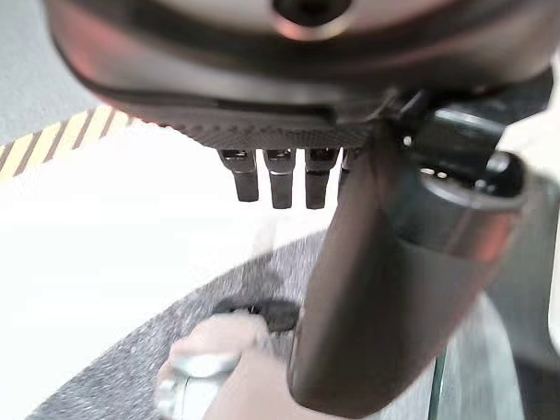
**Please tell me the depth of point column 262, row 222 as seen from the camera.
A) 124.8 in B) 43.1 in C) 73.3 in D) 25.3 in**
D) 25.3 in

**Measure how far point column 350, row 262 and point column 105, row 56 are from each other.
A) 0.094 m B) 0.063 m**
B) 0.063 m

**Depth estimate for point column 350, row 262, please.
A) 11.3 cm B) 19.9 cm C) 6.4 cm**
C) 6.4 cm

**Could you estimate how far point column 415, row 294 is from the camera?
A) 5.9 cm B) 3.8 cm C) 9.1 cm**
A) 5.9 cm

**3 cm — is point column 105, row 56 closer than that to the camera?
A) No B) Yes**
A) No

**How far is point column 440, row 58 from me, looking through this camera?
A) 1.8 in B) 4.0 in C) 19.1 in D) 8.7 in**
A) 1.8 in

